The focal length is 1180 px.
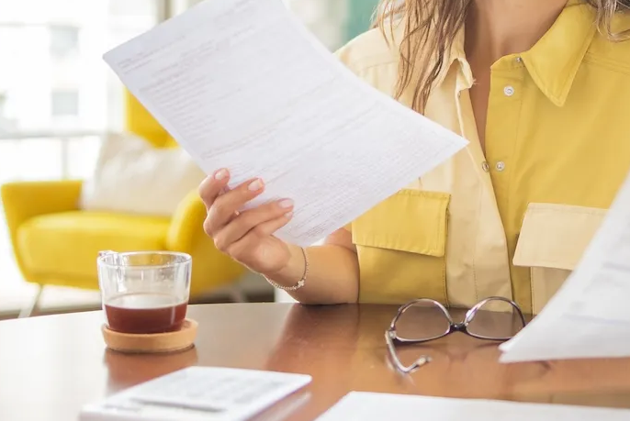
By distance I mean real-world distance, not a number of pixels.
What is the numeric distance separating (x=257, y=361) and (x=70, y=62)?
13.6ft

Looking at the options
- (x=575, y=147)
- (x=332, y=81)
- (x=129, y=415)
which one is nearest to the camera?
(x=129, y=415)

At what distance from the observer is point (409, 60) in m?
1.74

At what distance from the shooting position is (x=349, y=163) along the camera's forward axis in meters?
1.37

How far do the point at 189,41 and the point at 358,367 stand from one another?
39 centimetres

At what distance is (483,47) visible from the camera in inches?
69.2

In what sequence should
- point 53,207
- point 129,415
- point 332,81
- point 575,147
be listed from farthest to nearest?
point 53,207
point 575,147
point 332,81
point 129,415

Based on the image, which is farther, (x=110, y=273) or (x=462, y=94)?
(x=462, y=94)

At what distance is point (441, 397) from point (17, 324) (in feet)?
2.07

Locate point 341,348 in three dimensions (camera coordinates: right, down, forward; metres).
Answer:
(0.03, 0.15, 1.34)

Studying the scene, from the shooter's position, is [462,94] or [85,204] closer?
[462,94]

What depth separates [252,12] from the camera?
1.24 meters

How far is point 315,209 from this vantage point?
144 cm

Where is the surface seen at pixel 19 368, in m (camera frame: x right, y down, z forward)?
(-0.31, 0.17, 1.30)

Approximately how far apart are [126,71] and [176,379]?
0.33 metres

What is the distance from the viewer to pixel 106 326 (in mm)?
1388

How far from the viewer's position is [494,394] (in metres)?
1.14

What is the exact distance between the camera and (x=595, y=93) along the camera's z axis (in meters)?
1.62

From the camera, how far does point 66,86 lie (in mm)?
5258

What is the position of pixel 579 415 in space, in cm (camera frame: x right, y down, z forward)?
(24, 19, 106)

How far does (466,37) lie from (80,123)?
12.3 feet

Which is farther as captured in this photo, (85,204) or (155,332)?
(85,204)

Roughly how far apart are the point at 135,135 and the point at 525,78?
129 inches
